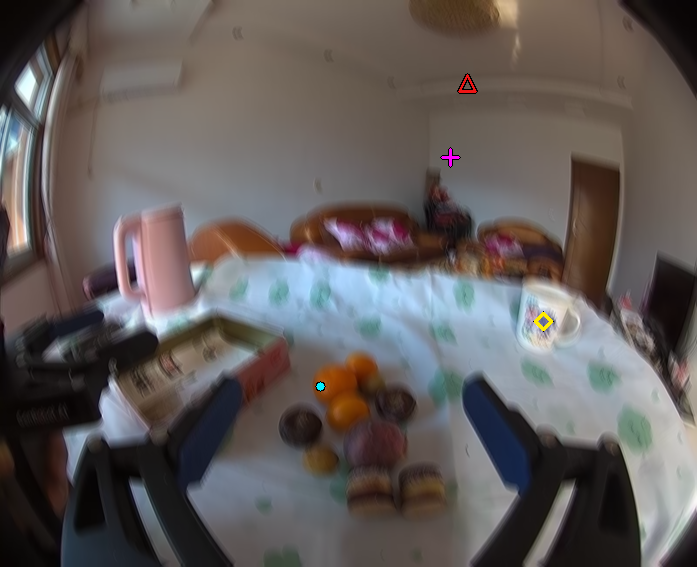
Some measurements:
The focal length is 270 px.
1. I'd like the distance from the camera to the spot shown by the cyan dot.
Maybe 26.5 centimetres.
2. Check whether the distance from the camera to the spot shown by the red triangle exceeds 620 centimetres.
no
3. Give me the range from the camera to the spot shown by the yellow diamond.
34.5 centimetres, roughly.
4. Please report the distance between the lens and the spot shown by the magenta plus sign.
Roughly 410.0 centimetres from the viewpoint.
